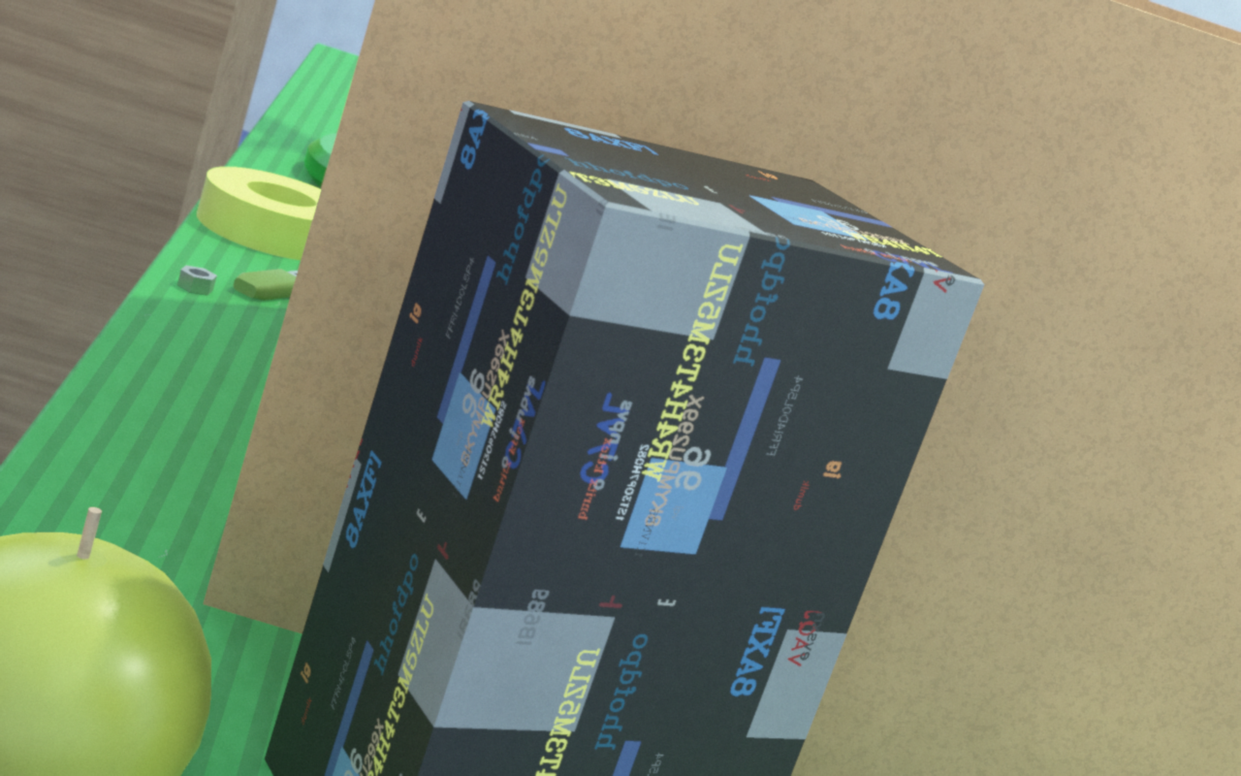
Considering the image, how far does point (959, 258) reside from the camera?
1.561 ft

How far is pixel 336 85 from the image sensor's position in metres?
1.247

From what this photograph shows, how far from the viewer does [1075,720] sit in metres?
0.512

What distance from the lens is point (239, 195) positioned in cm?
83.3

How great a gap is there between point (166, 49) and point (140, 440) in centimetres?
121.4

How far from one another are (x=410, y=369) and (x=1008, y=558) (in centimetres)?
18.2

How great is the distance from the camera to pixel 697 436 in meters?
0.373

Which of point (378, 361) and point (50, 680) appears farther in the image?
point (378, 361)

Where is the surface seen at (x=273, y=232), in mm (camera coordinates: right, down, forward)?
(-150, -68, 829)

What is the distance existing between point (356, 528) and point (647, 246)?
0.105 m

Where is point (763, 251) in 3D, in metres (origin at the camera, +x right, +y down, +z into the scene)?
(0.027, -0.026, 0.362)

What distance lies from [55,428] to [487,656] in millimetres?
259

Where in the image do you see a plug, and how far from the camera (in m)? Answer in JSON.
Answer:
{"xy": [266, 284], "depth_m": 0.764}

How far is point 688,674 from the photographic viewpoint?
398mm

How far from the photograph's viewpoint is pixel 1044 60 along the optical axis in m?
0.461

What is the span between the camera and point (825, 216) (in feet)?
1.320

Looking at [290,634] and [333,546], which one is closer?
[333,546]
